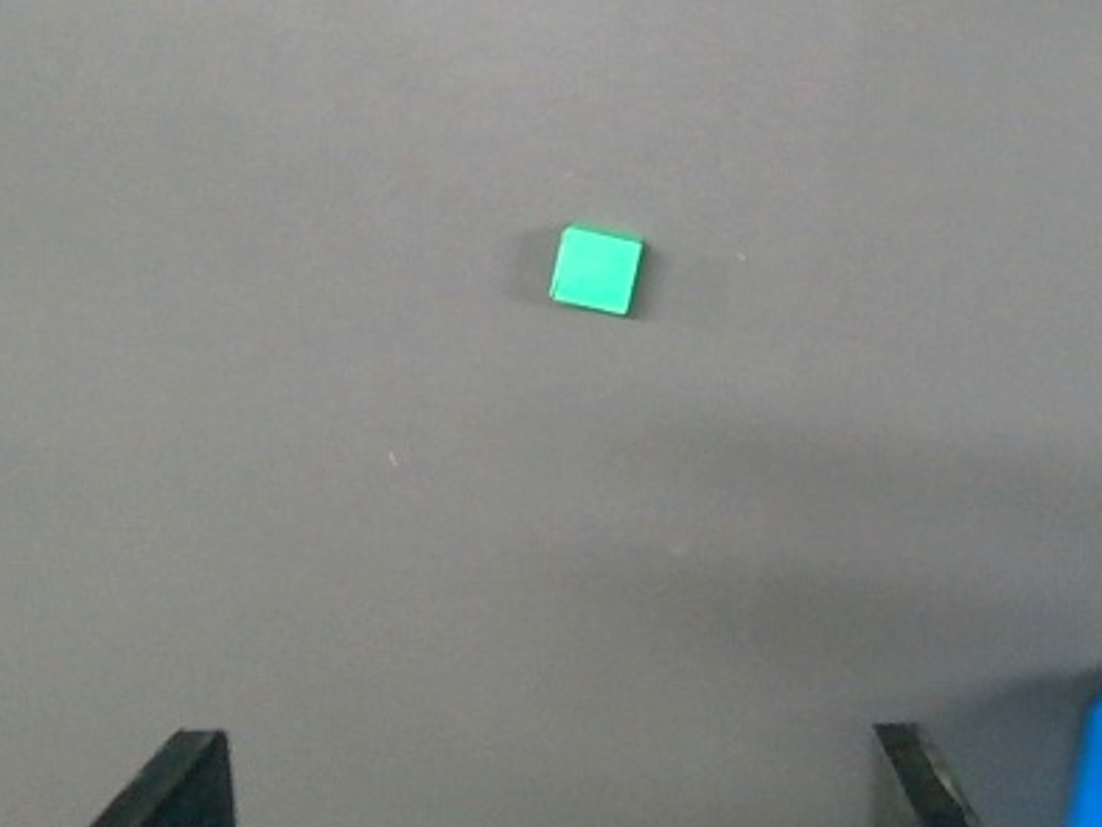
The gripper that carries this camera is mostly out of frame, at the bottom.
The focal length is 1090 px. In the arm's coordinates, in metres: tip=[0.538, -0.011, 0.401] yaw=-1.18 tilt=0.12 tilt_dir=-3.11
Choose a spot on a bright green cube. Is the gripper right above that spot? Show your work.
Bright green cube: at (598, 262)
Going straight down, the gripper lands at: (636, 351)
Error right in the picture ≈ -0.017 m
Error up in the picture ≈ 0.047 m
Picture right, in the arm's axes = (cos(yaw), sin(yaw)) = (cos(-1.18), sin(-1.18)) = (0.381, -0.925)
Picture up, in the arm's axes = (-sin(yaw), cos(yaw)) = (0.925, 0.381)
Move = error right × picture right + error up × picture up = -0.017 × (0.381, -0.925) + 0.047 × (0.925, 0.381) = (0.037, 0.034) m
Target = tip + move = (0.538, -0.011) + (0.037, 0.034) = (0.575, 0.023) m
Distance to move = √(0.037² + 0.034²) = 0.050 m
Lined up (within 0.02 m)? 0.050 ≥ 0.02, so no
